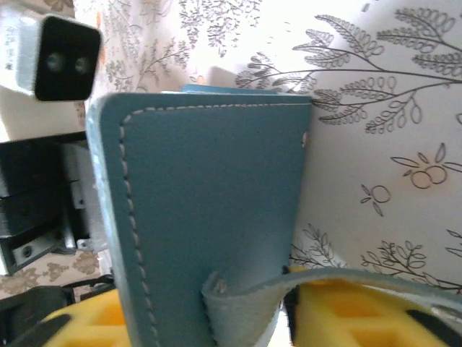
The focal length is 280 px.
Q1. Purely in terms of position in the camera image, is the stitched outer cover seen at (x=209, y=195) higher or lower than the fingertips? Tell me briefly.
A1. In the camera image, the stitched outer cover seen at (x=209, y=195) appears higher than the fingertips.

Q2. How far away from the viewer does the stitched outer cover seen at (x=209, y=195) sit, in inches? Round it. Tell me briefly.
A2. Roughly 3 inches.

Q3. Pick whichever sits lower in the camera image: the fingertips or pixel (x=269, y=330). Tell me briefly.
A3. Pixel (x=269, y=330) is lower in the camera image.

